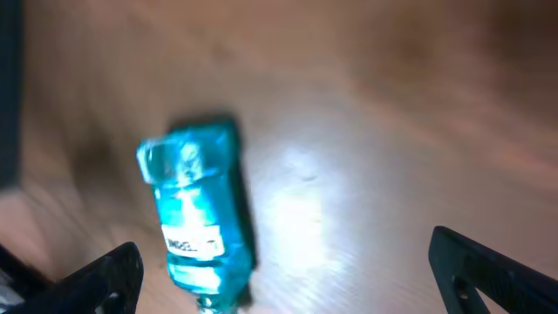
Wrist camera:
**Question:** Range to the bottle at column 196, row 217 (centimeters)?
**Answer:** 21.4 cm

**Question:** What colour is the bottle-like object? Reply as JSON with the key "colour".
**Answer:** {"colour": "blue"}

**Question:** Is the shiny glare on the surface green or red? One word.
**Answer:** White

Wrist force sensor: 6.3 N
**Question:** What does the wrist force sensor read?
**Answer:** It reads 6.3 N.

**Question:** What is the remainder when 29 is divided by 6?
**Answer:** The remainder is 5.

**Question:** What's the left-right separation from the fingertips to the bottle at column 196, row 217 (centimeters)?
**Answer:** left: 6.1 cm

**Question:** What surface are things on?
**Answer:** They are on a shiny brown surface that looks like a wooden table.

